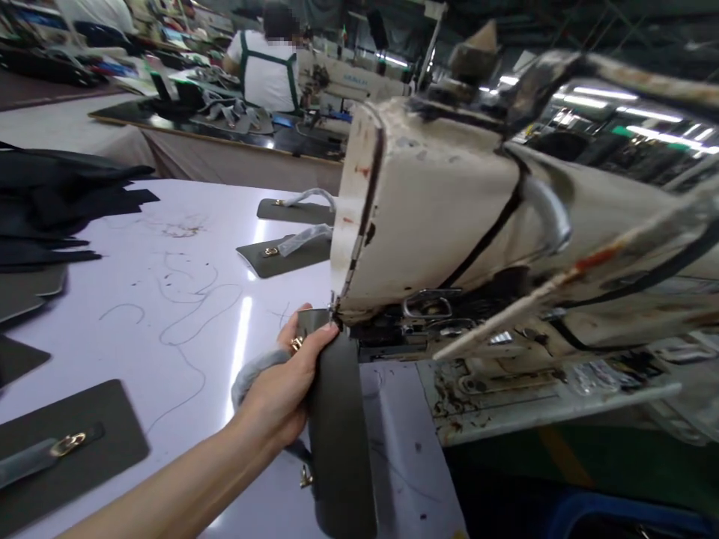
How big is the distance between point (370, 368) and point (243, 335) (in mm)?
205

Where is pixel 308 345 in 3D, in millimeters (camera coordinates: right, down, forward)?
(-47, 95, 227)

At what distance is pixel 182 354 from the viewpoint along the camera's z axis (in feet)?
1.144

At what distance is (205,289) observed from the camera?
1.389ft

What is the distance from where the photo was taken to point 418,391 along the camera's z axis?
1.146 feet

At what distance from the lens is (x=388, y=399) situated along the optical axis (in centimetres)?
33.4

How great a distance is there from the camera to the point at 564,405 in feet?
1.238

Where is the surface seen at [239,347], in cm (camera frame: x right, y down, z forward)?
(-17.1, 15.1, 36.2)

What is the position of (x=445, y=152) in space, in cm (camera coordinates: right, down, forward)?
(2.2, -3.9, 5.7)

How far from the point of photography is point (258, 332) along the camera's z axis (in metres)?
0.382

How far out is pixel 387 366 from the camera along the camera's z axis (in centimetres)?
36.9

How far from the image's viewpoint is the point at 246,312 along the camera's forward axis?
402 mm

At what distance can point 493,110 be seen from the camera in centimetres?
5.7
